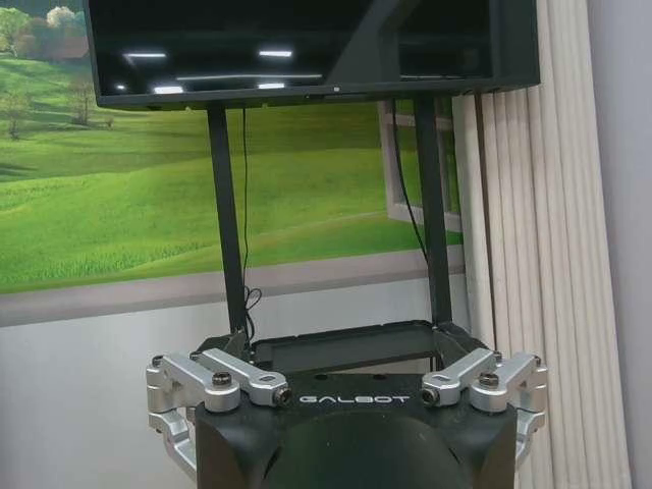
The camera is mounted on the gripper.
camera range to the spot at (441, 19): 87.6 cm
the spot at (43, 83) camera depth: 101.2 cm
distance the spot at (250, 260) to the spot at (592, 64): 105.2 cm
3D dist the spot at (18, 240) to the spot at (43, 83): 41.2 cm
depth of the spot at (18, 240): 102.5 cm
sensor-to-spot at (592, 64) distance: 104.5 cm
